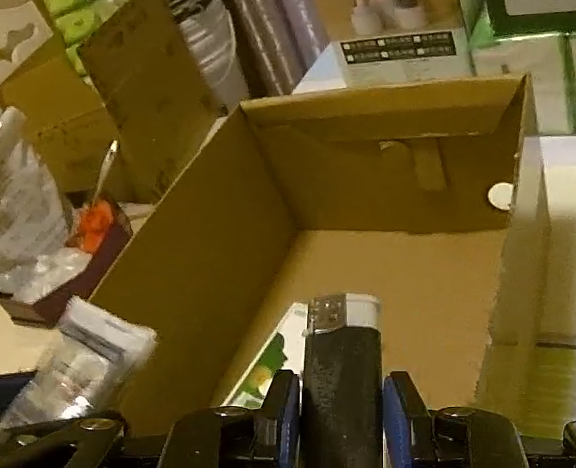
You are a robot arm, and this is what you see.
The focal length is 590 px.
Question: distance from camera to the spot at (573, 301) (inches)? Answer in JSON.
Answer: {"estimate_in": 14.2}

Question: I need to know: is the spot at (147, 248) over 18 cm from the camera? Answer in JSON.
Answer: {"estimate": true}

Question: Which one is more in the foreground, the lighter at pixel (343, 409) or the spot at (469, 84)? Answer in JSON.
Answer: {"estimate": "lighter at pixel (343, 409)"}

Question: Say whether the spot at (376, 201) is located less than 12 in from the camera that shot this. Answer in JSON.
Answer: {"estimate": false}

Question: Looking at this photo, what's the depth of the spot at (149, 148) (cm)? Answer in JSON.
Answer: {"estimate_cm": 126.5}

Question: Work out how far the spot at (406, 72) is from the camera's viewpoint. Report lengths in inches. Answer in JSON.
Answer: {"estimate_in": 21.5}

